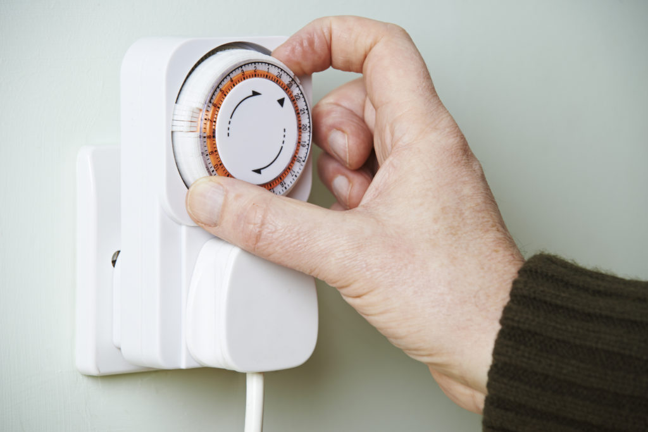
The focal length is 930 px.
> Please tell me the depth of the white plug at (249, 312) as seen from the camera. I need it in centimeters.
Approximately 33.8 centimeters.
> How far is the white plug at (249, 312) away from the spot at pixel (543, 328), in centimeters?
Close to 10.6 centimeters.
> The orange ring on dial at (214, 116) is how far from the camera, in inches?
The depth is 13.0 inches.
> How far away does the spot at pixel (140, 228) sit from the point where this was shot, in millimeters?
That's 335 millimeters.
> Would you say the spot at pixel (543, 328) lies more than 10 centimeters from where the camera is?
Yes.
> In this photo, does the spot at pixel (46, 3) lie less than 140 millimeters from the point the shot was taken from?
No.
